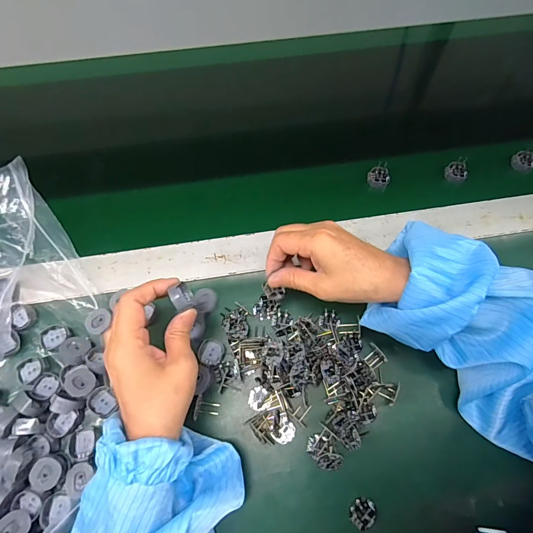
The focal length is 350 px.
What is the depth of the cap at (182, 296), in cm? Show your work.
Edge pixels: (175, 285), (187, 309)
Physical size ≈ 2.5 cm
Size in the image = sqrt((187 - 175)^2 + (309 - 285)^2) = 27 px
Depth = focal length * physical size / size in the image = 350 * 2.5 / 27 = 32.4 cm
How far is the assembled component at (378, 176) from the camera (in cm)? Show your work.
Edge pixels: (379, 163), (379, 190)
Physical size ≈ 3.6 cm
Size in the image = 190 - 163 = 27 px
Depth = focal length * physical size / size in the image = 350 * 3.6 / 27 = 46.7 cm
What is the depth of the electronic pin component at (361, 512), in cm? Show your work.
Edge pixels: (363, 497), (363, 531)
Physical size ≈ 3.1 cm
Size in the image = 531 - 497 = 34 px
Depth = focal length * physical size / size in the image = 350 * 3.1 / 34 = 31.9 cm
